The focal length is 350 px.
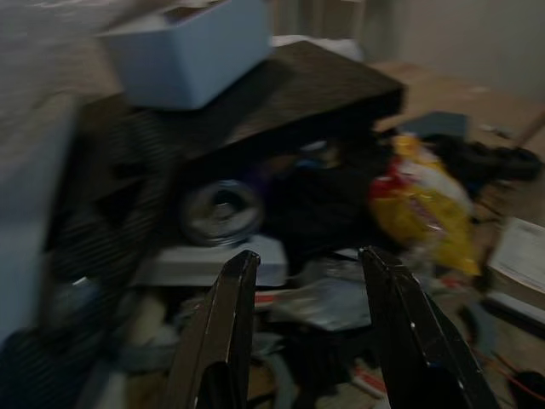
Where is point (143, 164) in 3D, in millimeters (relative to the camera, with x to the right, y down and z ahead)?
(-63, -18, 164)

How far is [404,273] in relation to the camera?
8.7cm

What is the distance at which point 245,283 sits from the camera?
0.09 metres

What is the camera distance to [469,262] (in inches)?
8.38

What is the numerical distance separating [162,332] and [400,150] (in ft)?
0.70

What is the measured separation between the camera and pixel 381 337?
9.0 cm

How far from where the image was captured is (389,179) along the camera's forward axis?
23.1 centimetres

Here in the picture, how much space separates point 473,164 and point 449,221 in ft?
0.23

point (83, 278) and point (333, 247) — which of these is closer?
point (83, 278)

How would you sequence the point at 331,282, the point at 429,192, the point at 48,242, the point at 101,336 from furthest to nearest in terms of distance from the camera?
1. the point at 429,192
2. the point at 331,282
3. the point at 48,242
4. the point at 101,336

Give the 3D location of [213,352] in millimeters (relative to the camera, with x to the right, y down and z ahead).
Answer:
(-12, 29, 68)

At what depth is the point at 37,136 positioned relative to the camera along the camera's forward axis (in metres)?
0.18

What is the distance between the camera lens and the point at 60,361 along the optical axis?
0.13m

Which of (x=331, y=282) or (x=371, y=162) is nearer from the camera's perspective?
(x=331, y=282)

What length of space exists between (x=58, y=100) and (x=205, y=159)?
0.09 m

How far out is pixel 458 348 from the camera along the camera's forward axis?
6.7 cm

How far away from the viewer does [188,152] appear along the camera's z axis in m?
0.19

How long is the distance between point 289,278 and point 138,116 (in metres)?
0.14

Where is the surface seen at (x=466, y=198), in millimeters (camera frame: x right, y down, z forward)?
(136, -4, 250)

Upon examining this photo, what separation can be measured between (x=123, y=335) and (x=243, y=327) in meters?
0.14

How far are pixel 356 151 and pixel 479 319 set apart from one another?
20.7 centimetres

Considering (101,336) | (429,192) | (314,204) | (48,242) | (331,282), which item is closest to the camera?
(101,336)

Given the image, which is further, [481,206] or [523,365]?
[481,206]
